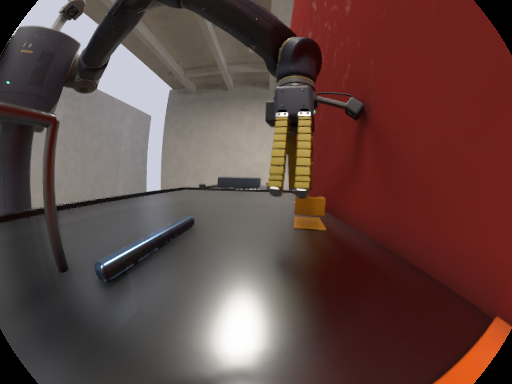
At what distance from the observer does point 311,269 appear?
0.13 m

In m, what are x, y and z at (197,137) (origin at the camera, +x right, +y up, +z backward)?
(-2.136, 1.990, -5.934)

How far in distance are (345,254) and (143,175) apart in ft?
34.80

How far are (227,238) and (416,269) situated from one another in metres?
0.21

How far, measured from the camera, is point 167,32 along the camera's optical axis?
2.62m

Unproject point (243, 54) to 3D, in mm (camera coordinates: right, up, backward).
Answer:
(-363, 3989, -3973)

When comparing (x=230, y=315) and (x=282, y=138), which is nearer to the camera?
(x=230, y=315)

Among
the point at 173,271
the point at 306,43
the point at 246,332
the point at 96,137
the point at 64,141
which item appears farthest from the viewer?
the point at 96,137

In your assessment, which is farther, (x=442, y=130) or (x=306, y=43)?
(x=306, y=43)

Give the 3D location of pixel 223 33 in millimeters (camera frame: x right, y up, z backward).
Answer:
(-805, 3926, -3020)

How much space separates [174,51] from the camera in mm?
3461

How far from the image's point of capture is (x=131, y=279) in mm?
95

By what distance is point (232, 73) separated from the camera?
16.528 ft

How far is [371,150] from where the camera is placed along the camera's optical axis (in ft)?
0.67

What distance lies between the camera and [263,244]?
0.19 metres

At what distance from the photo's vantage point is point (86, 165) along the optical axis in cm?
446.7

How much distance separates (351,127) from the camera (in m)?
0.26

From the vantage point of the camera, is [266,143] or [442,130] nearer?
[442,130]

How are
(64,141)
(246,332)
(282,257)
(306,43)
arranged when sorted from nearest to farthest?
(246,332) → (282,257) → (306,43) → (64,141)

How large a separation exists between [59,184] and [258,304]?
7.38m

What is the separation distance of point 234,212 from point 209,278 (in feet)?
0.85

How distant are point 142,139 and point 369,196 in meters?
10.61

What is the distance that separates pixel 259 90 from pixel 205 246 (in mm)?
6679
